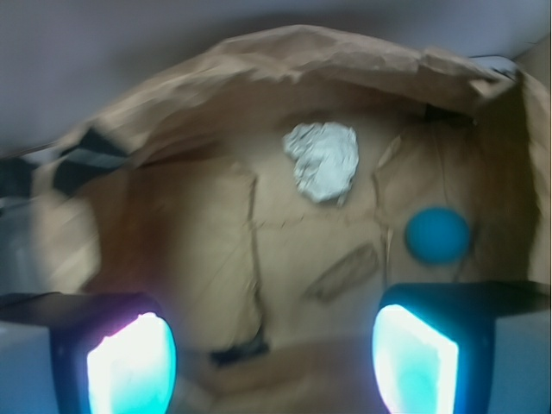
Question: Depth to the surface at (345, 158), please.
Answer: 19 cm

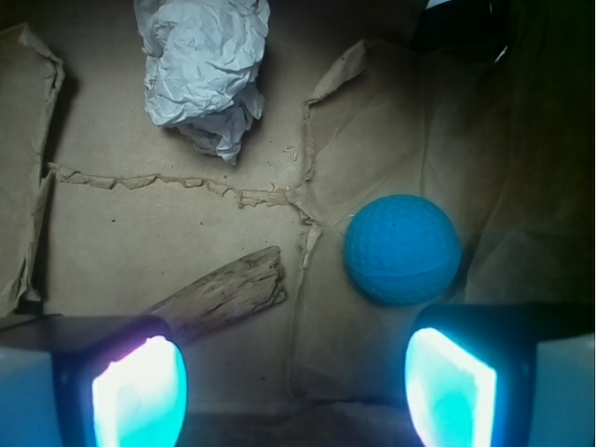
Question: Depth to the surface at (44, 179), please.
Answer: 12 cm

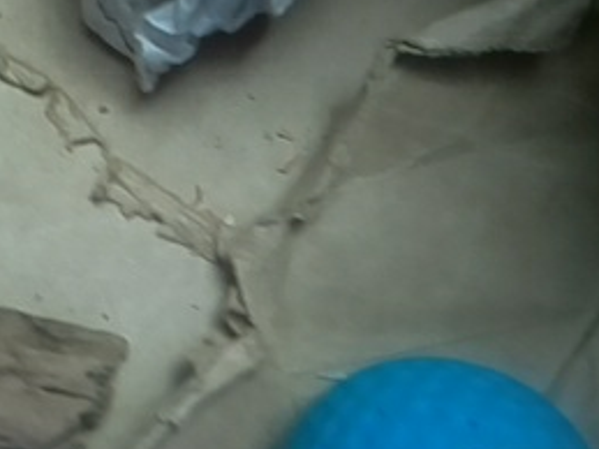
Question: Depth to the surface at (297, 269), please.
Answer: 12 cm

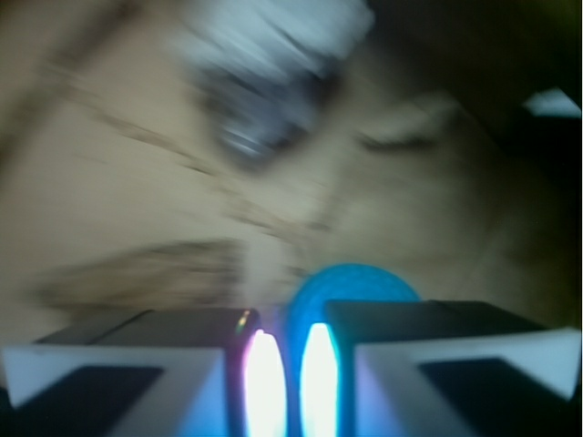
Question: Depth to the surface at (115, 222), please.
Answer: 10 cm

